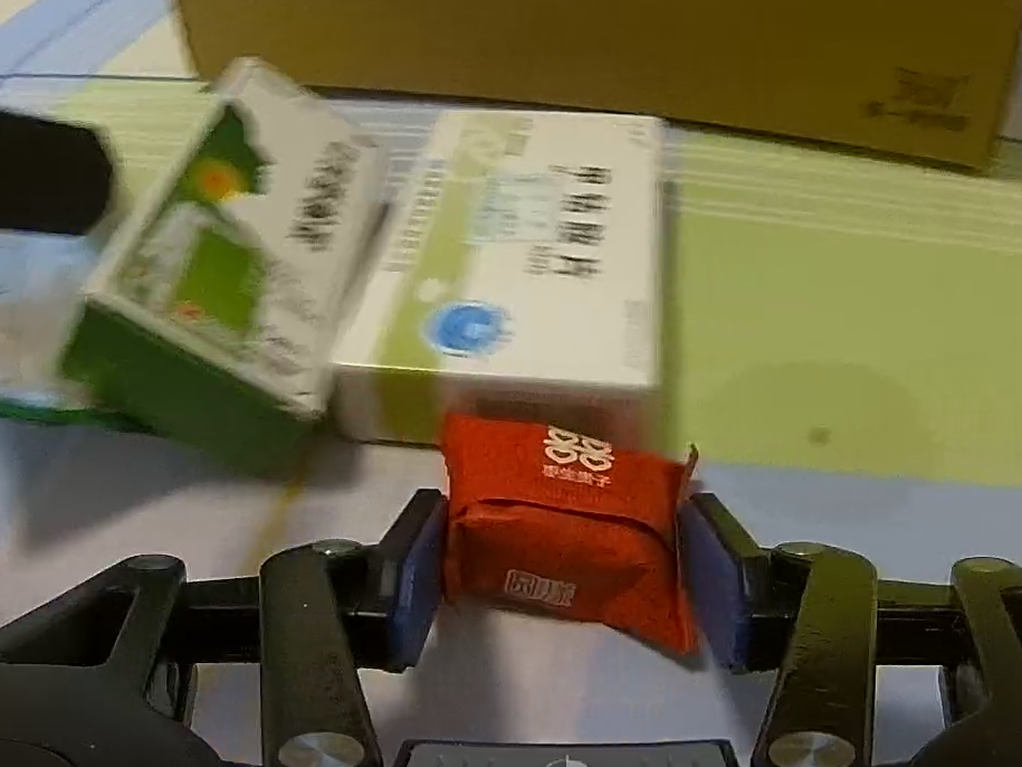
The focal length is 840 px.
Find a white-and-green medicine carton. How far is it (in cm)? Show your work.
Position in the image: (508, 292)
Edge pixels: (363, 275), (660, 280)
Size in the image = √((660 − 363)² + (280 − 275)²) = 297 px
Physical size ≈ 7.2 cm
Depth = focal length × physical size / size in the image = 840 × 7.2 / 297 = 20.4 cm
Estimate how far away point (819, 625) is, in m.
0.08
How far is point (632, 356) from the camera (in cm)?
17.8
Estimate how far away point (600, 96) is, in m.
0.30
